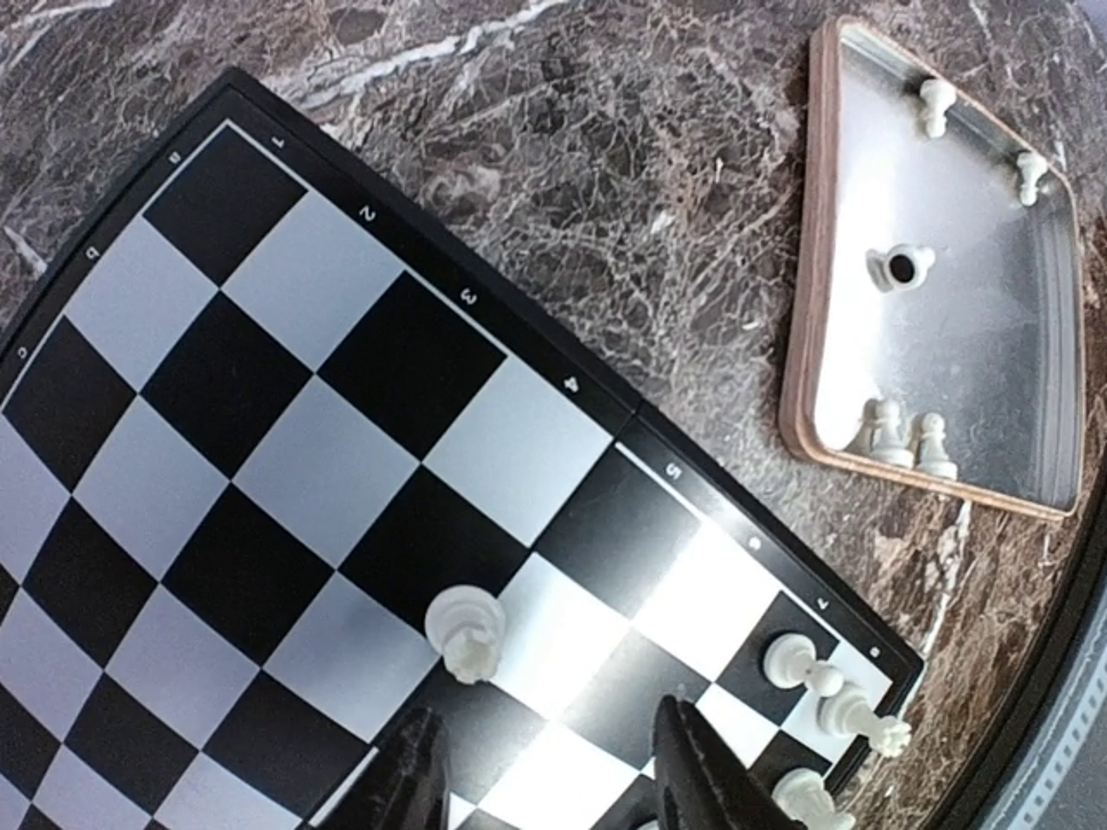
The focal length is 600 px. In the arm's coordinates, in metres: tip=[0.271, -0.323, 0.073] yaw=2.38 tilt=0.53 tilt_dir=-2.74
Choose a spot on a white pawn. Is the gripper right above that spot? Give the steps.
White pawn: at (789, 664)
Spot straight below the gripper: (511, 656)
Error right in the image ≈ 0.074 m
Error up in the image ≈ -0.011 m
Image right, in the arm's axes = (cos(yaw), sin(yaw)) = (cos(2.38), sin(2.38)) = (-0.724, 0.690)
Image up, in the arm's axes = (-sin(yaw), cos(yaw)) = (-0.690, -0.724)
Move = error right · image right + error up · image up = 0.074 · (-0.724, 0.690) + (-0.011) · (-0.690, -0.724) = (-0.046, 0.059) m
Target = tip + move = (0.271, -0.323) + (-0.046, 0.059) = (0.225, -0.264) m
Distance to move = √((-0.046)² + 0.059²) = 0.075 m
Lined up (within 0.02 m)? 0.075 ≥ 0.02, so no
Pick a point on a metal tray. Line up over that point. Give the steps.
Metal tray: at (978, 346)
Spot straight below the gripper: (511, 656)
Error right in the image ≈ 0.189 m
Error up in the image ≈ 0.085 m
Image right, in the arm's axes = (cos(yaw), sin(yaw)) = (cos(2.38), sin(2.38)) = (-0.724, 0.690)
Image up, in the arm's axes = (-sin(yaw), cos(yaw)) = (-0.690, -0.724)
Move = error right · image right + error up · image up = 0.189 · (-0.724, 0.690) + 0.085 · (-0.690, -0.724) = (-0.195, 0.069) m
Target = tip + move = (0.271, -0.323) + (-0.195, 0.069) = (0.076, -0.254) m
Distance to move = √((-0.195)² + 0.069²) = 0.207 m
Lined up to begin with (within 0.02 m)? 0.207 ≥ 0.02, so no
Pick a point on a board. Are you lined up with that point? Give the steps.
Board: at (289, 419)
Spot straight below the gripper: (511, 656)
Error right in the image ≈ -0.049 m
Error up in the image ≈ 0.057 m
Image right, in the arm's axes = (cos(yaw), sin(yaw)) = (cos(2.38), sin(2.38)) = (-0.724, 0.690)
Image up, in the arm's axes = (-sin(yaw), cos(yaw)) = (-0.690, -0.724)
Move = error right · image right + error up · image up = -0.049 · (-0.724, 0.690) + 0.057 · (-0.690, -0.724) = (-0.004, -0.075) m
Target = tip + move = (0.271, -0.323) + (-0.004, -0.075) = (0.267, -0.398) m
Distance to move = √((-0.004)² + (-0.075)²) = 0.075 m
Lined up (within 0.02 m)? 0.075 ≥ 0.02, so no
